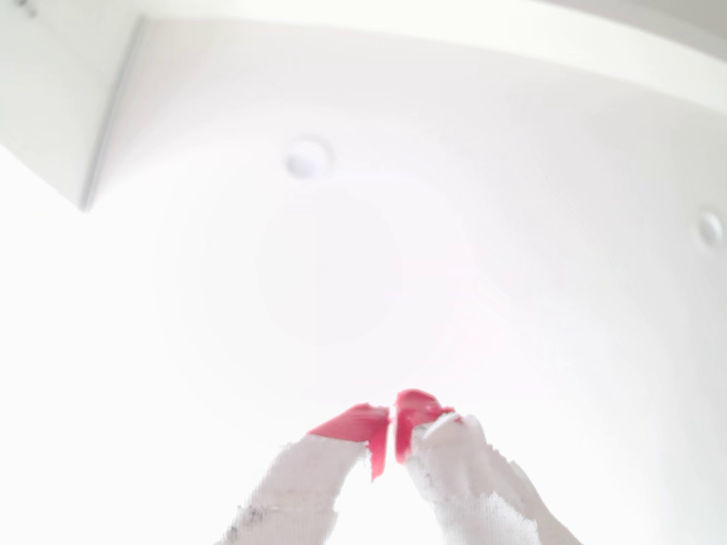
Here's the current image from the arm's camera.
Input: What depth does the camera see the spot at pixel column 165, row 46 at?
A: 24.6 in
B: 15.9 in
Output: B
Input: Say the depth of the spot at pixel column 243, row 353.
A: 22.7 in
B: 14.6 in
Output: B
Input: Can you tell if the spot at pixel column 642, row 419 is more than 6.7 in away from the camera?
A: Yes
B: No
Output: A
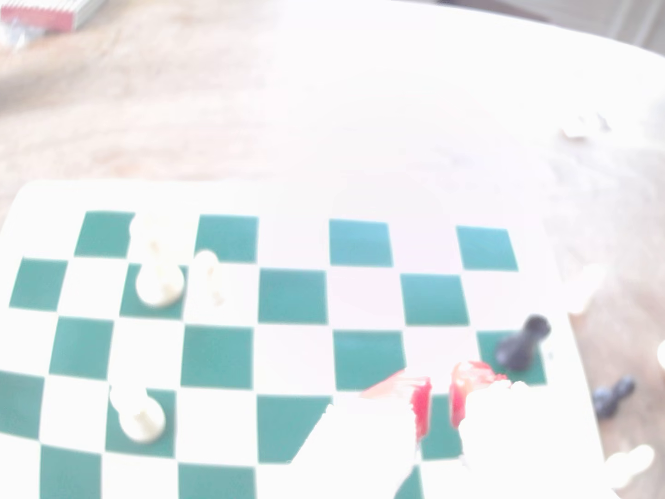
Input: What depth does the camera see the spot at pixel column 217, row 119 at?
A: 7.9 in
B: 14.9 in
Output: B
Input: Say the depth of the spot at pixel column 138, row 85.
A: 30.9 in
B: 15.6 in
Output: B
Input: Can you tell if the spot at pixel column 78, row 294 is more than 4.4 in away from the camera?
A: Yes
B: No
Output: A
